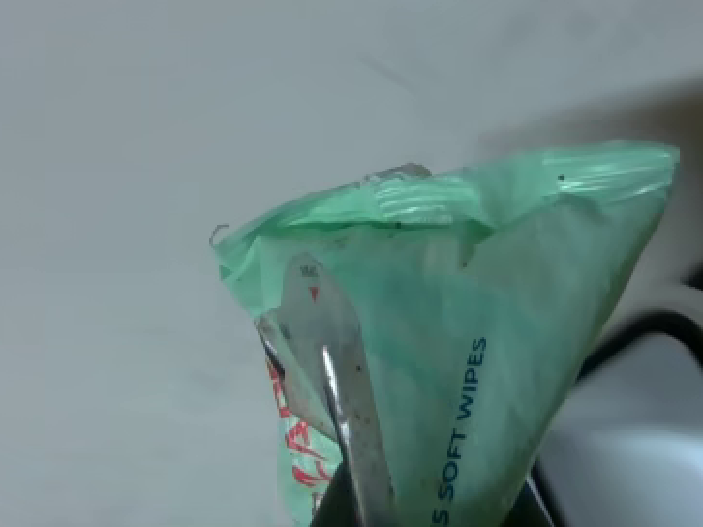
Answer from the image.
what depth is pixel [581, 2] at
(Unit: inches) Somewhere near 6.7 in.
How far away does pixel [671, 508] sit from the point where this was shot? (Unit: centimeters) Depth: 14.0 cm.
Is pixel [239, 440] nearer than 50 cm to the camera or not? Yes
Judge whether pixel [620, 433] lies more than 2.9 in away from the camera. Yes
